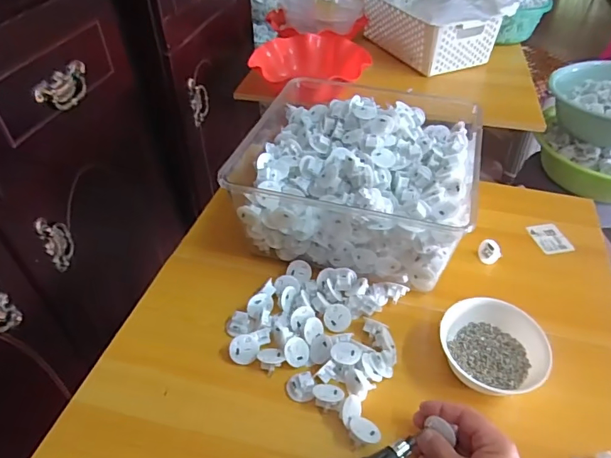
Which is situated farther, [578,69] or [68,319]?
[578,69]

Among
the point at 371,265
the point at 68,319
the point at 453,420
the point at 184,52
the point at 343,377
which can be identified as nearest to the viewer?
the point at 453,420

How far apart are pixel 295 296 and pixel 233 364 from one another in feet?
0.36

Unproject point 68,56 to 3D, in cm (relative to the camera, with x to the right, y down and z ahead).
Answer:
(-28.4, -20.8, 56.9)

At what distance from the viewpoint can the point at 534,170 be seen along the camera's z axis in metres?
1.10

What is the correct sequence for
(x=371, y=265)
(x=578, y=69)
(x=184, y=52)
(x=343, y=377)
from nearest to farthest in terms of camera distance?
(x=343, y=377), (x=371, y=265), (x=184, y=52), (x=578, y=69)

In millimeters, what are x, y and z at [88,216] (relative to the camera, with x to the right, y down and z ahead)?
(-314, -18, 686)

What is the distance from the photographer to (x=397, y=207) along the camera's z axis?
55.4 centimetres

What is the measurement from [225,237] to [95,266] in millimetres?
220

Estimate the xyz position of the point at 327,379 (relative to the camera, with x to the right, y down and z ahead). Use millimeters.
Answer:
(24, 163, 499)

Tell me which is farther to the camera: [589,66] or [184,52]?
[589,66]

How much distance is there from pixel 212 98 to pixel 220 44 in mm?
100

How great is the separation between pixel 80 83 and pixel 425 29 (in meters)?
0.61

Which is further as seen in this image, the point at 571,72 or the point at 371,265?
the point at 571,72

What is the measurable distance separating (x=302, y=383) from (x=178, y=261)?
0.25 m

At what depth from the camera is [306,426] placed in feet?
1.57

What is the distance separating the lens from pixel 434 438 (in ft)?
1.41

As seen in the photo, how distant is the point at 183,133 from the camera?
0.84m

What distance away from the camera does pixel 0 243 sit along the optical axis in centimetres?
55.3

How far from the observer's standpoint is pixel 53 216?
624 millimetres

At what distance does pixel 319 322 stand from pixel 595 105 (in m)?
0.79

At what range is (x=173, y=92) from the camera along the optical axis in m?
0.78

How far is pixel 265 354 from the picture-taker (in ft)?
1.71
